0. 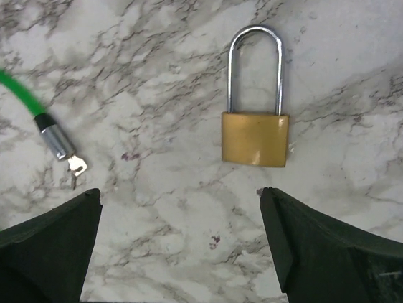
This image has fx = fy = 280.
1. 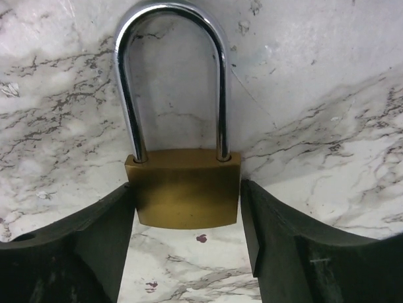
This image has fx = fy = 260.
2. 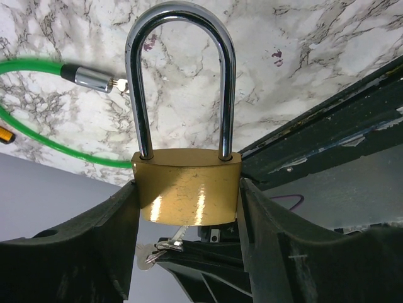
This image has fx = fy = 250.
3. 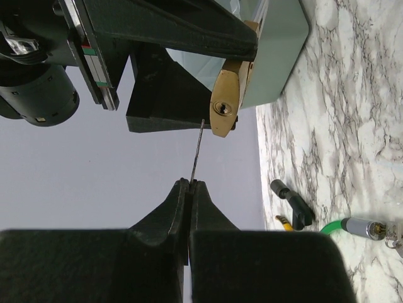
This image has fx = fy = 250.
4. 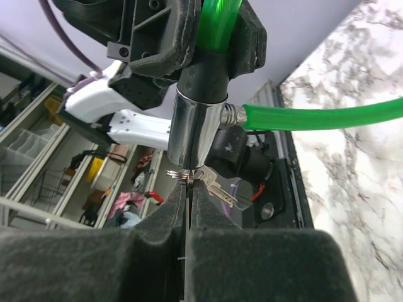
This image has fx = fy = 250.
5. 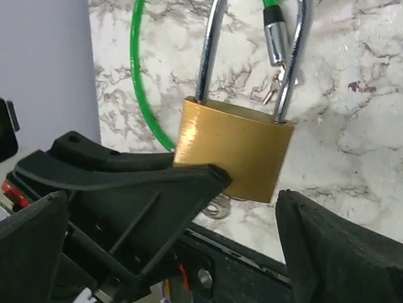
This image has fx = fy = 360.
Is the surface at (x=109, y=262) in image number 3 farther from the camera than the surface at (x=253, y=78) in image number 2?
nope

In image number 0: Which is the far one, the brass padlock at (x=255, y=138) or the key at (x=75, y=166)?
the key

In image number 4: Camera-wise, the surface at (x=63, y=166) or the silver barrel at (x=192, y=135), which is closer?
the silver barrel at (x=192, y=135)

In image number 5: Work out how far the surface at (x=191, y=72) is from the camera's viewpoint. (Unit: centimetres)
48.6 centimetres

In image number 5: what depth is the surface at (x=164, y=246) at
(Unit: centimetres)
20.4 centimetres

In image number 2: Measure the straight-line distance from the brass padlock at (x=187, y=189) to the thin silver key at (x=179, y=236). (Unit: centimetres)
7.5 centimetres

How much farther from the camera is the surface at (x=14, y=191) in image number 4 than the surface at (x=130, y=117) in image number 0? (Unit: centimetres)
142.7 centimetres

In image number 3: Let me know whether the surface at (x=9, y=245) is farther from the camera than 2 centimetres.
yep

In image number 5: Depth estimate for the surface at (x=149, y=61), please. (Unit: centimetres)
55.3 centimetres

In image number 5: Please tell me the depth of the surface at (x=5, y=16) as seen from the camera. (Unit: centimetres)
62.8 centimetres

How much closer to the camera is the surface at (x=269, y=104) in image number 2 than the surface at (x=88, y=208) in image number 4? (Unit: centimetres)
176.2 centimetres

